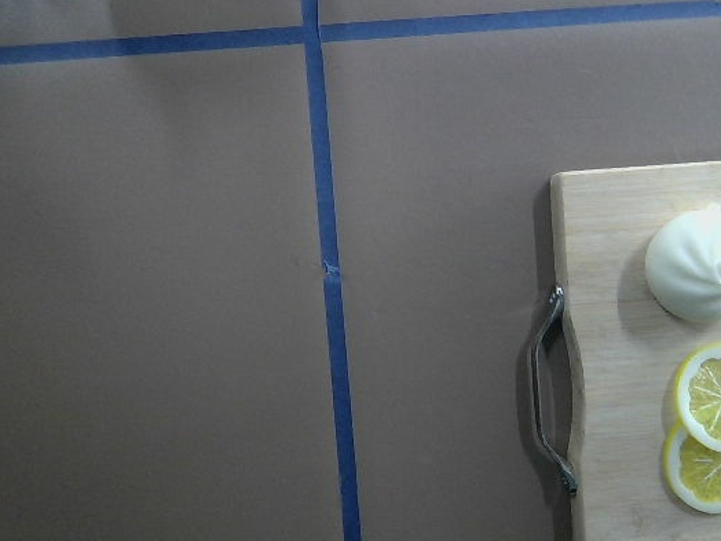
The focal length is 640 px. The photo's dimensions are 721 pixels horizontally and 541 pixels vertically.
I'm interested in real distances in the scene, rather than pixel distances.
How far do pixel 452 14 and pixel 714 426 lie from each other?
26.7 centimetres

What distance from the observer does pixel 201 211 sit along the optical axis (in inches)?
14.05

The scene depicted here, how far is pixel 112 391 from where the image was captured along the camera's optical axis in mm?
358

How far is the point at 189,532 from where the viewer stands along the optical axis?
361 millimetres

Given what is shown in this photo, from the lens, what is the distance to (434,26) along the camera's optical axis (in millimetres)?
358

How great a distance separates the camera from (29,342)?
356 millimetres

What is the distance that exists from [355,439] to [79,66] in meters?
0.258

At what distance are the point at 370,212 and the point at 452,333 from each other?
82 mm

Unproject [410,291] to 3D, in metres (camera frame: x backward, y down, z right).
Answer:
(-0.361, 0.012, 0.028)

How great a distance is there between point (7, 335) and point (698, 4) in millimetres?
432

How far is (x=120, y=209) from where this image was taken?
0.356m

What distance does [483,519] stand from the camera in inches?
14.39

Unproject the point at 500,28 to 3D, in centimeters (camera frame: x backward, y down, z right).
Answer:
(-35.9, -13.7, 7.9)

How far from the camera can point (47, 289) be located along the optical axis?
35.5cm

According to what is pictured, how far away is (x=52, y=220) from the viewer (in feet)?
1.163

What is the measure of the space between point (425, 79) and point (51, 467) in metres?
0.301

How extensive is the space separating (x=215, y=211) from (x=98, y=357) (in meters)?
0.104

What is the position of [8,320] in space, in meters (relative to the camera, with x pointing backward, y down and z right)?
(-0.355, 0.027, -0.194)
